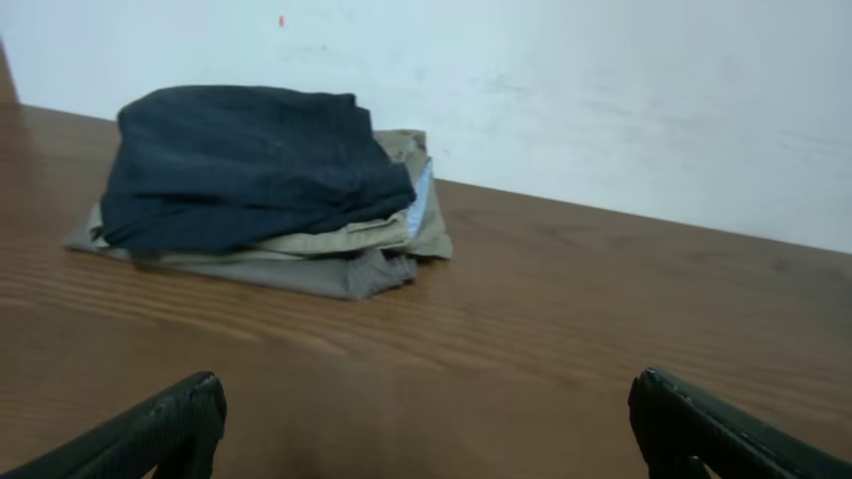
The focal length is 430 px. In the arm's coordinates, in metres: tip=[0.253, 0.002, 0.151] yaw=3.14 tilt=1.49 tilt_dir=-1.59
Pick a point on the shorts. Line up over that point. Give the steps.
Shorts: pixel (246, 168)
Where the gripper would land: below the picture
Error right in the picture ≈ -0.138 m
Error up in the picture ≈ 0.277 m
Picture right, in the arm's axes = (cos(yaw), sin(yaw)) = (cos(3.14), sin(3.14)) = (-1.000, 0.002)
Picture up, in the arm's axes = (-sin(yaw), cos(yaw)) = (-0.002, -1.000)
Move = error right * picture right + error up * picture up = -0.138 * (-1.000, 0.002) + 0.277 * (-0.002, -1.000) = (0.137, -0.277) m
Goal = tip + move = (0.253, 0.002) + (0.137, -0.277) = (0.390, -0.275) m
Length of the move = sqrt(0.137^2 + (-0.277)^2) = 0.309 m
Lined up already (within 0.02 m)? 0.309 >= 0.02, so no
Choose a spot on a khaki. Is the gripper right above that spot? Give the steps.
Khaki: pixel (309, 244)
Where the gripper would land: below the picture
Error right in the picture ≈ -0.074 m
Error up in the picture ≈ 0.243 m
Picture right, in the arm's axes = (cos(yaw), sin(yaw)) = (cos(3.14), sin(3.14)) = (-1.000, 0.002)
Picture up, in the arm's axes = (-sin(yaw), cos(yaw)) = (-0.002, -1.000)
Move = error right * picture right + error up * picture up = -0.074 * (-1.000, 0.002) + 0.243 * (-0.002, -1.000) = (0.074, -0.243) m
Goal = tip + move = (0.253, 0.002) + (0.074, -0.243) = (0.327, -0.241) m
Length of the move = sqrt(0.074^2 + (-0.243)^2) = 0.254 m
Lined up (within 0.02 m)? 0.254 >= 0.02, so no
